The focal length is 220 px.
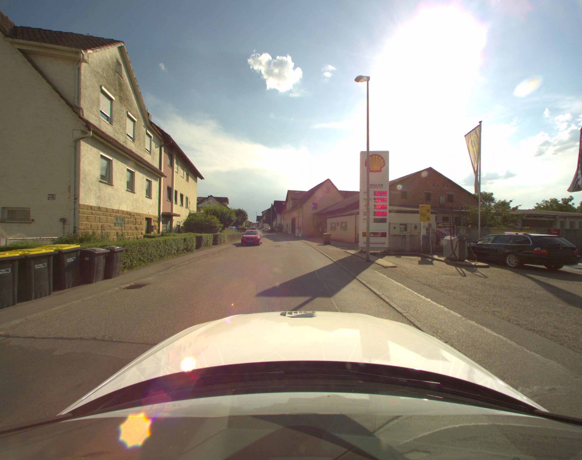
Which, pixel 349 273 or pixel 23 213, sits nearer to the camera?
pixel 349 273

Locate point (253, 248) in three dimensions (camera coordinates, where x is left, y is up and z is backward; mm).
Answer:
(3314, -1569, -17453)

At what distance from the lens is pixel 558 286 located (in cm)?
564

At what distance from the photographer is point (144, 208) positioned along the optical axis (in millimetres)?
13008

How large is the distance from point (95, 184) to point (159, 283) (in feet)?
19.1

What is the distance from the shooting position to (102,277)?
6.22 m

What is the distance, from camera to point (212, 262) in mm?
10438

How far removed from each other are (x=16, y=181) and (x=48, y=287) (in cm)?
557

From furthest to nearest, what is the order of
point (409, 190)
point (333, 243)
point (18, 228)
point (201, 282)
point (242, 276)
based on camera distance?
point (409, 190), point (333, 243), point (18, 228), point (242, 276), point (201, 282)

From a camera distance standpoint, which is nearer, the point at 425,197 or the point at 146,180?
the point at 146,180

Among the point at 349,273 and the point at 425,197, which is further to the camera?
the point at 425,197

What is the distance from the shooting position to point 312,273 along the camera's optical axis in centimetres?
737

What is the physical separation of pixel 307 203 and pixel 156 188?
28.5 m

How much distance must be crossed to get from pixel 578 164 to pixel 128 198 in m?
26.4

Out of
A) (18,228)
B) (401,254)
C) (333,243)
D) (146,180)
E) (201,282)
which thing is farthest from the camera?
(333,243)

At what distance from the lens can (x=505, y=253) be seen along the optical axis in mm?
9146

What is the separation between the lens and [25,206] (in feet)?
25.1

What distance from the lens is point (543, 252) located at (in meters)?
8.04

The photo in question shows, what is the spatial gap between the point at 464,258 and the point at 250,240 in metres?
15.4

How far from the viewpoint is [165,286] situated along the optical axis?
19.4ft

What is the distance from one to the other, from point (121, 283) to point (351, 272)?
22.8ft

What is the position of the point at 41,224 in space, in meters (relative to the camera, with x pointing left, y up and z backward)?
(9.01, 0.13, -7.74)

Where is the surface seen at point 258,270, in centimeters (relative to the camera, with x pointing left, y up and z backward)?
(132, -151, -794)
